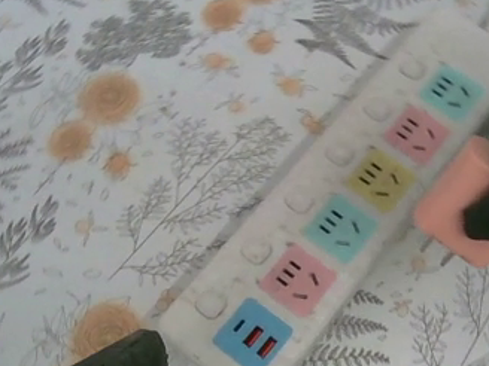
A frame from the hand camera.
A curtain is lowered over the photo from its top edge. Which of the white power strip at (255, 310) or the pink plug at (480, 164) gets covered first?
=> the pink plug
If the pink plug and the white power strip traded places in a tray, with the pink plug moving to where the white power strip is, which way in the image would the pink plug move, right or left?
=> left
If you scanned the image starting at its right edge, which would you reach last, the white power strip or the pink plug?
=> the white power strip
